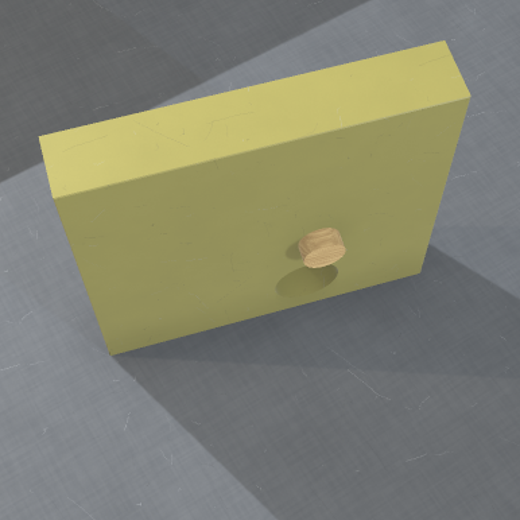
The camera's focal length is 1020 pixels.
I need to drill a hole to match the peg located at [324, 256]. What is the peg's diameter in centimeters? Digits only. 2.3
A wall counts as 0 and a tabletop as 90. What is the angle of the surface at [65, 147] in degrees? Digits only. 90
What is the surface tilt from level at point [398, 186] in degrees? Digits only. 90
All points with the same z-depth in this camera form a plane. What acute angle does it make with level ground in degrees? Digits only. 28
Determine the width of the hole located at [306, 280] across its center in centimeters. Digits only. 3.8
